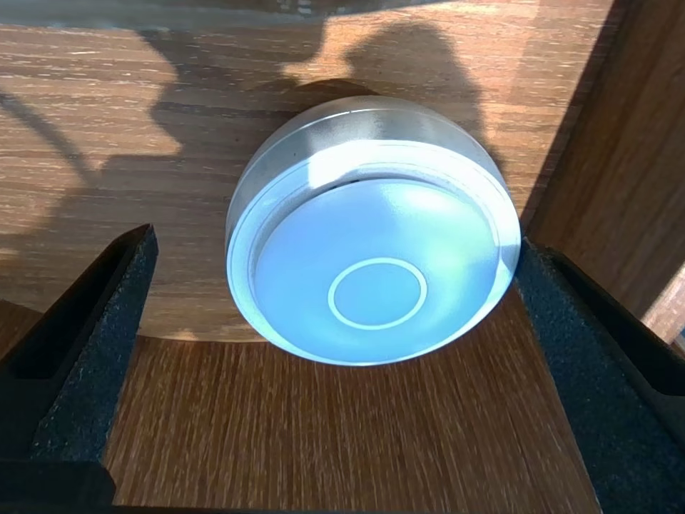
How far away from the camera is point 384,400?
18.4cm

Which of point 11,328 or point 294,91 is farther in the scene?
point 11,328

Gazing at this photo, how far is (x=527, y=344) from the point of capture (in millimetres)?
175

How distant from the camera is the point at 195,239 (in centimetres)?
17.8

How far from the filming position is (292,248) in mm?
110

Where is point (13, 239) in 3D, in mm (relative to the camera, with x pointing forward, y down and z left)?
(170, -7, 130)

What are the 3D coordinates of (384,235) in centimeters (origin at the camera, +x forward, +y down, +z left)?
(11.0, -0.5, -0.9)

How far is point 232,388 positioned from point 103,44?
0.452 feet

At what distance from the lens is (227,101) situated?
146 millimetres

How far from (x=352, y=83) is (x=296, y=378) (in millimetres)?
121

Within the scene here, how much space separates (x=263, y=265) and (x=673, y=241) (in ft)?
0.324

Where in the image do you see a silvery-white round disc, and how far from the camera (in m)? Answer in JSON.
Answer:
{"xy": [375, 278], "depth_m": 0.117}

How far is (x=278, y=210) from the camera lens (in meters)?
0.106

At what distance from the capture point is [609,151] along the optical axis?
143mm

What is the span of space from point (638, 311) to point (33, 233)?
203 millimetres

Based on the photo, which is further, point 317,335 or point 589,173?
point 589,173

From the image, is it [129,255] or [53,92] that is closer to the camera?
[129,255]

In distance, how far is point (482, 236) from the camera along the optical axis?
4.46 inches
